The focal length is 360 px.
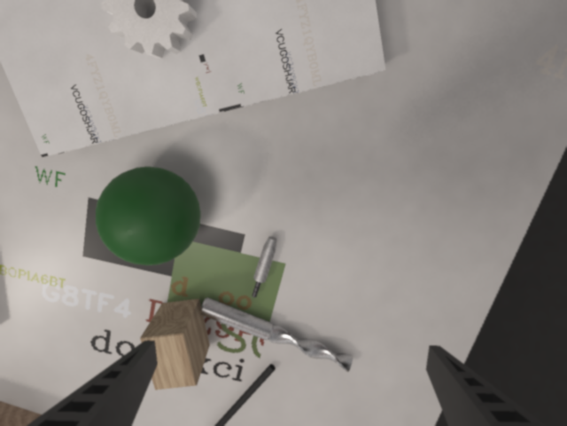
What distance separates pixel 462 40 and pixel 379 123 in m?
0.06

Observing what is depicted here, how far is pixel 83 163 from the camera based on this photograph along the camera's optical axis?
227 millimetres

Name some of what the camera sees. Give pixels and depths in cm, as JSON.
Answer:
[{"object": "gear", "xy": [153, 27], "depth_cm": 17.4}, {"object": "ball", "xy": [148, 216], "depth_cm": 17.9}, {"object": "block", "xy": [178, 343], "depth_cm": 21.6}, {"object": "plug", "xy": [264, 264], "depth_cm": 23.6}]

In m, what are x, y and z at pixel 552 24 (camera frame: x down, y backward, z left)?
(-0.107, -0.202, -0.153)

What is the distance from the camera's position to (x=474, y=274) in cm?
24.7

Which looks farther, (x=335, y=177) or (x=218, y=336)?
(x=218, y=336)

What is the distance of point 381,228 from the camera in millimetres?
237

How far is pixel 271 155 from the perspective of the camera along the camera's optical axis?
0.736 feet

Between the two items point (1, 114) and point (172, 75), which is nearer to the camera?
point (172, 75)

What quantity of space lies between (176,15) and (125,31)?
27 mm

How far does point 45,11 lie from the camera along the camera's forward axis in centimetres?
18.7

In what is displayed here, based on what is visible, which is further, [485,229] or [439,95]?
[485,229]

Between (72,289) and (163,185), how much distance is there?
0.13 m

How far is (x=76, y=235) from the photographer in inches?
9.47

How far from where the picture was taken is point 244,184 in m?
0.23

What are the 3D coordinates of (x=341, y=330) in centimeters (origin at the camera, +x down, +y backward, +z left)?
(8.6, -26.0, -4.2)

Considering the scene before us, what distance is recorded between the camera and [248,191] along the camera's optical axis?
0.23 metres

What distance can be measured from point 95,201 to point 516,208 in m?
0.28
